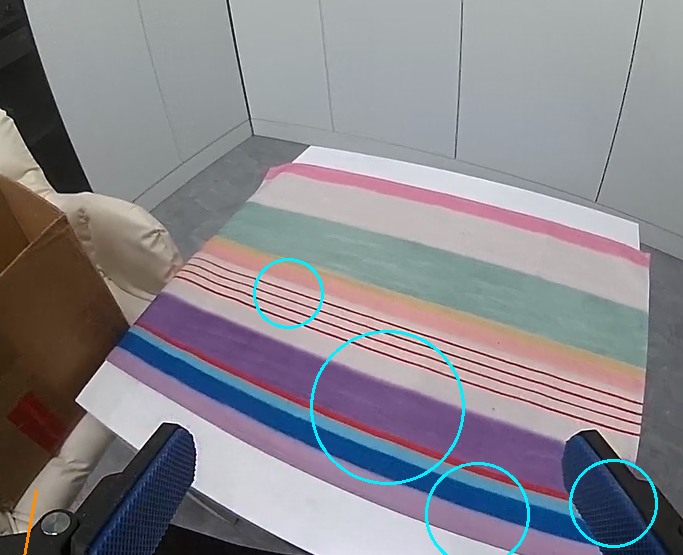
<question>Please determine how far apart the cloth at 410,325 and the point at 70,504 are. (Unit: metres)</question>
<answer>0.469</answer>
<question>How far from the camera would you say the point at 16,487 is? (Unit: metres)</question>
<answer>0.370</answer>
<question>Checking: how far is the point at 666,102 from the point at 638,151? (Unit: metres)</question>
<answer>0.174</answer>
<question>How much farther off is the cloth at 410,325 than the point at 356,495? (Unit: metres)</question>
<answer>0.119</answer>
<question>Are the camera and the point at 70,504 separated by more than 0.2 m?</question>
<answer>Yep.</answer>
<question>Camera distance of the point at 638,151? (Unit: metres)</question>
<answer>0.972</answer>
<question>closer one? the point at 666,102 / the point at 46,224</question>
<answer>point at 46,224</answer>
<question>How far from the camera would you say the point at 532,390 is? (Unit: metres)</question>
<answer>0.379</answer>
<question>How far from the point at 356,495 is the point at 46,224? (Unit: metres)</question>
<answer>0.457</answer>
